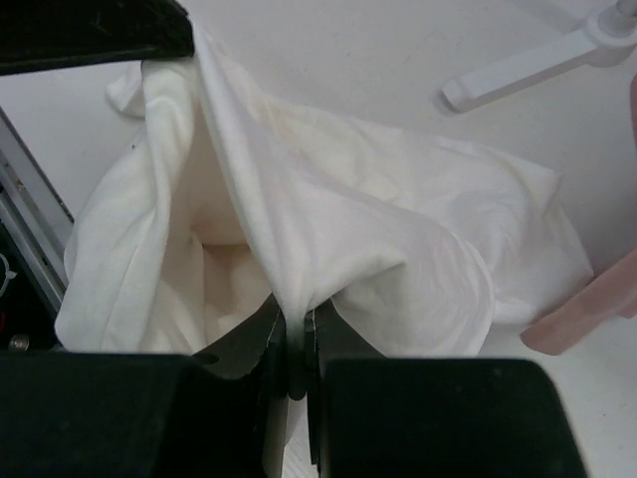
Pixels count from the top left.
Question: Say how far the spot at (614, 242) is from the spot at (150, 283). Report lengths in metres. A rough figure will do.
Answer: approx. 0.38 m

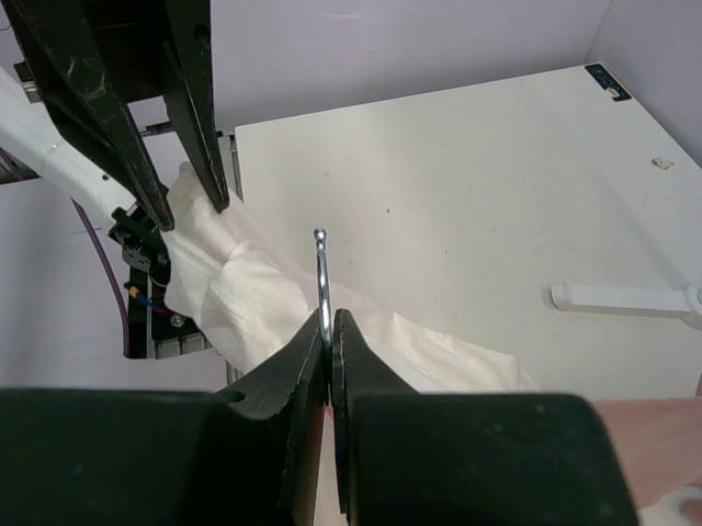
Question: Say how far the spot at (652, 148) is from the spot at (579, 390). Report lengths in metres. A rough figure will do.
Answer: approx. 0.45 m

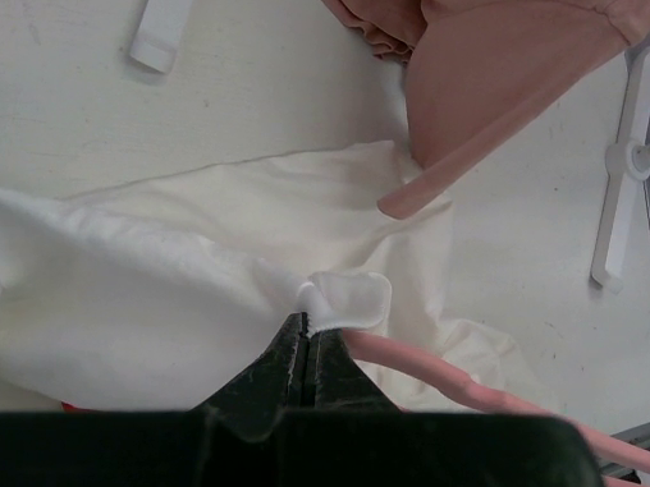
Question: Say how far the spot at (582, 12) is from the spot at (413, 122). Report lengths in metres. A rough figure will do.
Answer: approx. 0.20 m

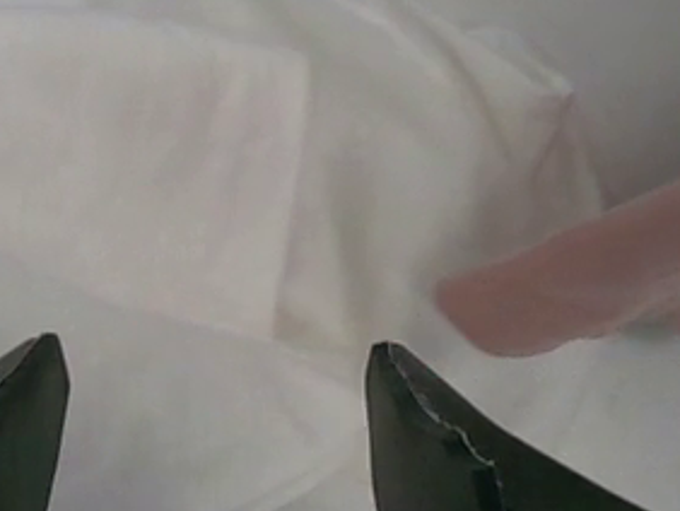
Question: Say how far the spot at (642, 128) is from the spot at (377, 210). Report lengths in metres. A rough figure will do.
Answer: approx. 0.12 m

